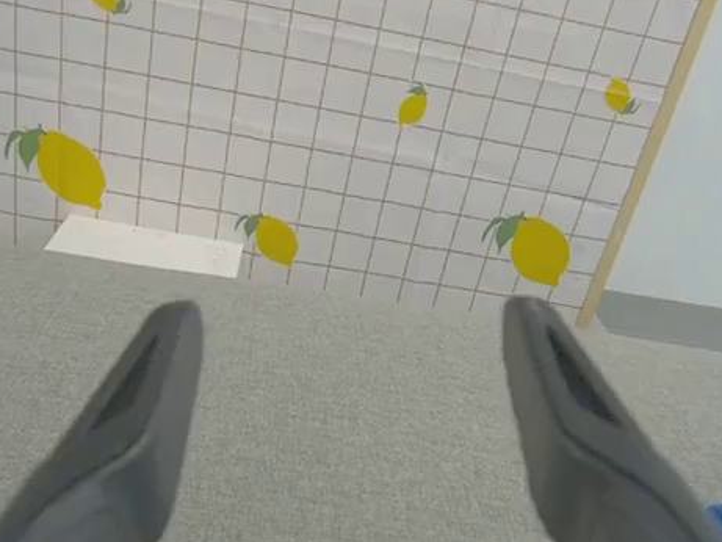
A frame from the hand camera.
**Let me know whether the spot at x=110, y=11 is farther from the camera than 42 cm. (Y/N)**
Y

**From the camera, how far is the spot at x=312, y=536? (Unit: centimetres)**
27.0

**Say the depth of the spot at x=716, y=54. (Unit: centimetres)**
102.5

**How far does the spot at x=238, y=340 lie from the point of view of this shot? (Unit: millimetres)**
379

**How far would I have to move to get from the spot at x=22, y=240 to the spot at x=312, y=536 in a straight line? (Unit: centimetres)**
78.6

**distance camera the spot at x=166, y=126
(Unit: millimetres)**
879

